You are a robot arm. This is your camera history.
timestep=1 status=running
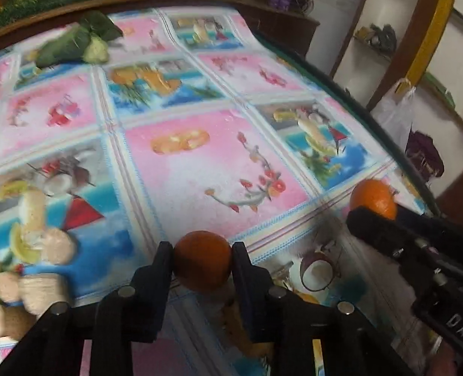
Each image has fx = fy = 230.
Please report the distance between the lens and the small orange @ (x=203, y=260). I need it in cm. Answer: 10.2 cm
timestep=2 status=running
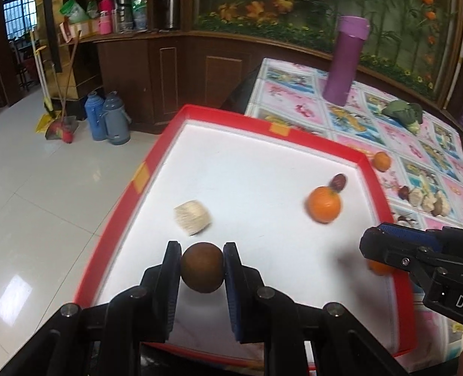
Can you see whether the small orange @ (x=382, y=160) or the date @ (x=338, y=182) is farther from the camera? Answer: the small orange
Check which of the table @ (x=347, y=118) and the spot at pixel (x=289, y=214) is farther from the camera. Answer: the table @ (x=347, y=118)
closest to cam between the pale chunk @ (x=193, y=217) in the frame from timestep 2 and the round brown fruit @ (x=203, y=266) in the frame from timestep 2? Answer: the round brown fruit
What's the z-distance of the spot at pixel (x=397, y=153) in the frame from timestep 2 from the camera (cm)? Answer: 37.6 cm
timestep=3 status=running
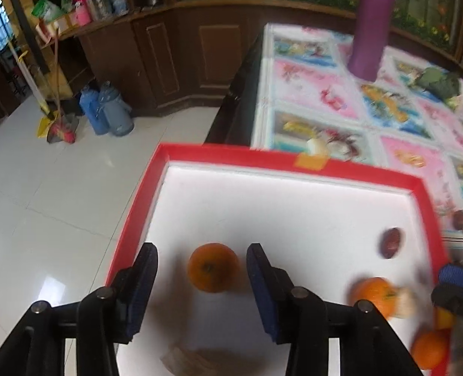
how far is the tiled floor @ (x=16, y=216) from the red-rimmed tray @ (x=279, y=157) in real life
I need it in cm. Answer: 173.8 cm
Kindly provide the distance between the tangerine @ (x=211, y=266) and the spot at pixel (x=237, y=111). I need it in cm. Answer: 20.0 cm
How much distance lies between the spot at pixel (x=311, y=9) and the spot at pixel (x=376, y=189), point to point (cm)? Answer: 115.0 cm
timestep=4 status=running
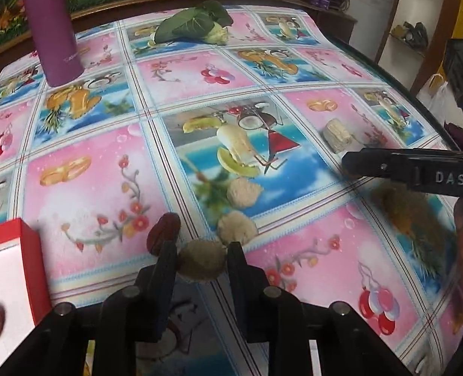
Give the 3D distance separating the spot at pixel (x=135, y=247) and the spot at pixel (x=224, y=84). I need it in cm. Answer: 20.9 cm
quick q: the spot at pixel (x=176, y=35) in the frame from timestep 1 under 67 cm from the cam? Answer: yes
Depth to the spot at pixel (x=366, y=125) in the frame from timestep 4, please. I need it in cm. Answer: 25.5 cm
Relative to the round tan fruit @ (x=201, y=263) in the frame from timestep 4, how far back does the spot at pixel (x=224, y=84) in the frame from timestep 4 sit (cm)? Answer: 14.2 cm
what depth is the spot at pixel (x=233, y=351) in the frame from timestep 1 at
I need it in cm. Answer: 11.0 cm
